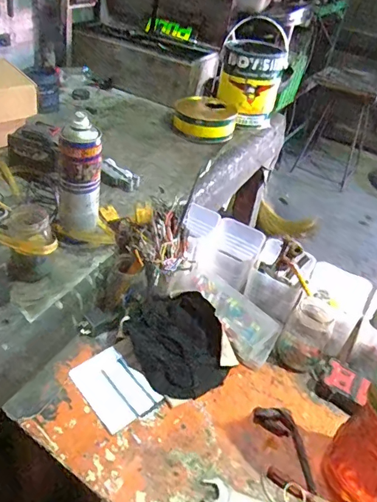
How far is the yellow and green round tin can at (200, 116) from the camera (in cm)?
113.4
